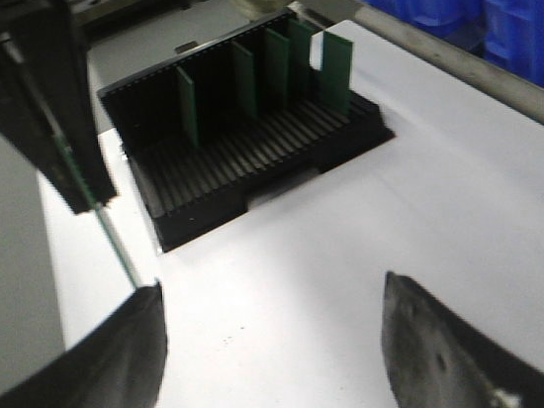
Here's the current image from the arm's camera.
How far from the camera would you say the spot at 541,63 is?
Around 44.9 centimeters.
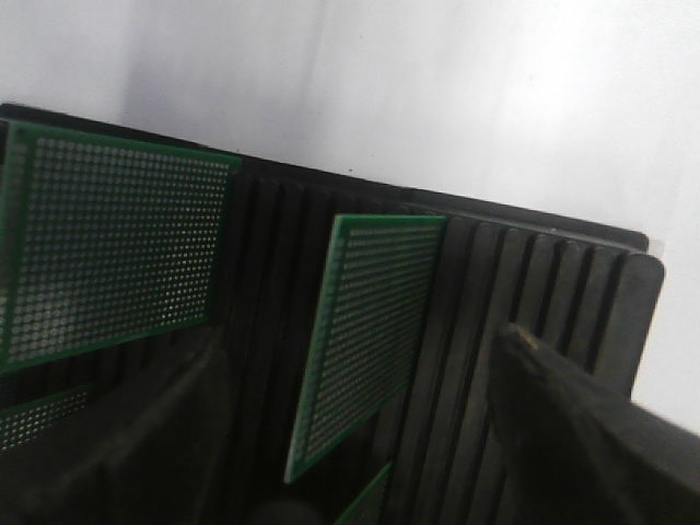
How far from the camera would you say the spot at 505,248 is?
Around 18.1 centimeters.
